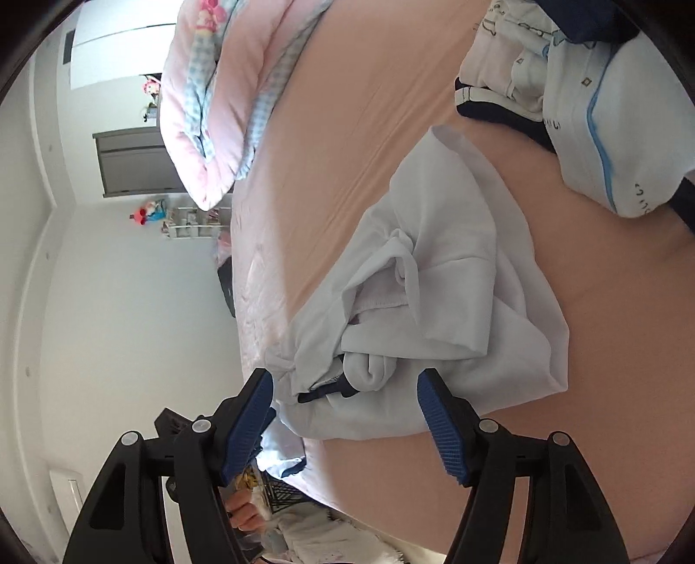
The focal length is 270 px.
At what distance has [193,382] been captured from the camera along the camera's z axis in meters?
1.846

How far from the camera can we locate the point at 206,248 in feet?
7.870

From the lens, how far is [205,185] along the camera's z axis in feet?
2.358

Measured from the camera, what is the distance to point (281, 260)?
494 mm

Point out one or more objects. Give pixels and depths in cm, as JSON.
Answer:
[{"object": "garment", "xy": [435, 295], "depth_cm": 12.3}]

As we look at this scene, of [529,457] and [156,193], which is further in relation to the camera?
[156,193]

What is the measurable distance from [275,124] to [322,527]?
218.8 centimetres

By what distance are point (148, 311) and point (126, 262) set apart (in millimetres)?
626

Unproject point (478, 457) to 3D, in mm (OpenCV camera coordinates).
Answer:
(41, 48, 65)

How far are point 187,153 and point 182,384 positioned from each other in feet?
6.014

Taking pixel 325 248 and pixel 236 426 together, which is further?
pixel 325 248

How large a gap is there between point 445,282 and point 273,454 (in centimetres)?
43.3

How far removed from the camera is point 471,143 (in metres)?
0.115

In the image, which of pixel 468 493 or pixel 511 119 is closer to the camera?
pixel 511 119

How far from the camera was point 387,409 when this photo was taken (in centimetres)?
18.5

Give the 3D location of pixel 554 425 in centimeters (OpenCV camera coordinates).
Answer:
(10.3, 6.1, 9.2)

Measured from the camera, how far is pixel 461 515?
0.444ft

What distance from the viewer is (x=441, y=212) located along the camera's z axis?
0.116 meters
